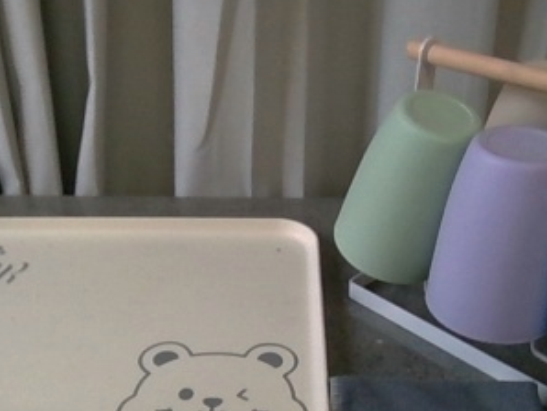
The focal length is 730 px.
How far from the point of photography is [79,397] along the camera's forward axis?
44.3 centimetres

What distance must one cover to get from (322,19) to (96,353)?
0.330 m

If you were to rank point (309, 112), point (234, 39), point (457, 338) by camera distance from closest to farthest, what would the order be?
point (457, 338), point (234, 39), point (309, 112)

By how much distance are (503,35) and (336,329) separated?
0.909 ft

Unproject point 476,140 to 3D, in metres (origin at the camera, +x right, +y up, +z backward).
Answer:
(0.107, 0.034, -0.398)

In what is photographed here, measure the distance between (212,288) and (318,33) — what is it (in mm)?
235

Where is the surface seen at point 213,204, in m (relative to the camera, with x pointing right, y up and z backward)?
(-0.056, 0.000, -0.682)

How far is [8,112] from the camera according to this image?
659 mm

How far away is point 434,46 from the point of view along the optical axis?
49.4 centimetres

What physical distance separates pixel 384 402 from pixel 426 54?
9.01 inches

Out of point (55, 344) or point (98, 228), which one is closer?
point (55, 344)

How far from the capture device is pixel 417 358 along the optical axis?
0.481 metres

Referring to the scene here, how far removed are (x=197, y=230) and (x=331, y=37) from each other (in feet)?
0.650

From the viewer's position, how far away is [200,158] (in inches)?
26.55

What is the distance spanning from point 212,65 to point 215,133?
0.067 m

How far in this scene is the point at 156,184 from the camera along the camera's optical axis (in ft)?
2.343

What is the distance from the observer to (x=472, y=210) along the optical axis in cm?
39.3

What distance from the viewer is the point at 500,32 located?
0.602 m

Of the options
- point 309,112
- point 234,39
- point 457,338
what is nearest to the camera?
point 457,338

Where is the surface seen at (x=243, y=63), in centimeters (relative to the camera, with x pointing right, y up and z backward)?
(-2.6, 11.5, -61.9)

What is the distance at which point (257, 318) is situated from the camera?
0.519 m

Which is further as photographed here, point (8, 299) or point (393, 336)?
point (8, 299)
